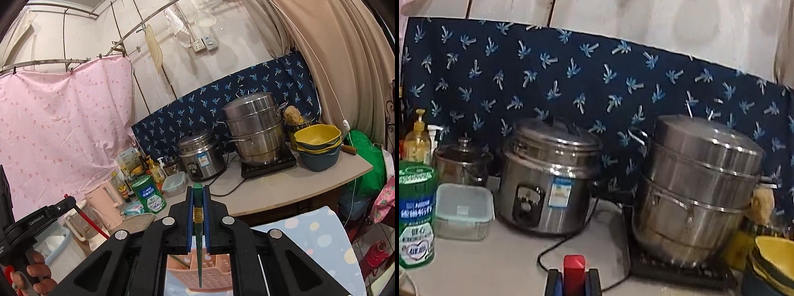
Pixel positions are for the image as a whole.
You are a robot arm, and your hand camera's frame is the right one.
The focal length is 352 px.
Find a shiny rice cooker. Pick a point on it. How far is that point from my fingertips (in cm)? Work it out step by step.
Where the fingertips would meet: at (572, 278), depth ≈ 13.1 cm
Shiny rice cooker: at (547, 182), depth ≈ 81.2 cm
Forward = object depth - fingertip depth = 81.2 - 13.1 = 68.1 cm
Right of the fingertips ≈ -5.9 cm
Down from the fingertips ≈ -4.4 cm
Straight-line distance = sqrt(forward^2 + right^2 + down^2) = sqrt(68.1^2 + (-5.9)^2 + (-4.4)^2) = 68.5 cm
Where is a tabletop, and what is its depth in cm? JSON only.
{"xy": [516, 274], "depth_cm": 71.1}
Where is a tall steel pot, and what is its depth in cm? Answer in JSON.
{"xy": [698, 199], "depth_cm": 71.9}
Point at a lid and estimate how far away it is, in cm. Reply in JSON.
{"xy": [464, 211], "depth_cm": 78.1}
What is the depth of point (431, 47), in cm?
101.3
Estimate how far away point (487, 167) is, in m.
1.04
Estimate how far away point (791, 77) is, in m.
1.01
